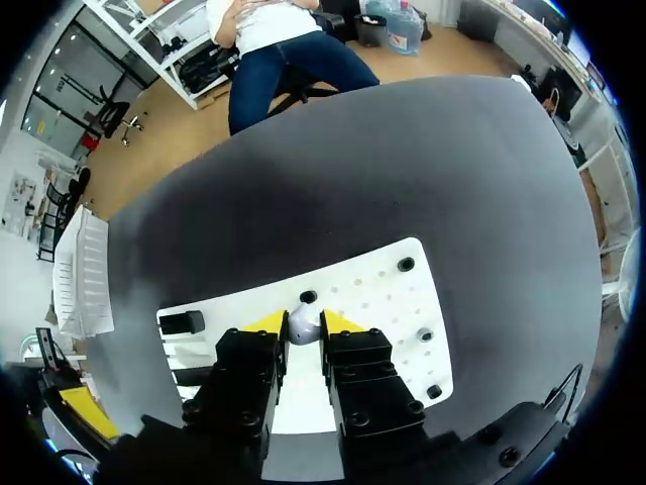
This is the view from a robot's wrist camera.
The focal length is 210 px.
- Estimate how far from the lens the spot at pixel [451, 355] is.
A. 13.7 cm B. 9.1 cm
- A
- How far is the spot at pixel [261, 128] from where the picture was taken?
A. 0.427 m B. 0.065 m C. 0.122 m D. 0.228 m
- D
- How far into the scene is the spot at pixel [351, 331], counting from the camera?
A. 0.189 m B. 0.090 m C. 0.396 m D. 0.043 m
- B
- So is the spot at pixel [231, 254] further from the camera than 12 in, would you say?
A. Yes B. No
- B
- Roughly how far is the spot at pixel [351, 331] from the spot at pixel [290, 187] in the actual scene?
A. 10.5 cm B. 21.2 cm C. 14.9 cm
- C
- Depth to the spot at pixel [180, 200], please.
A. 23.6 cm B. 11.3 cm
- A
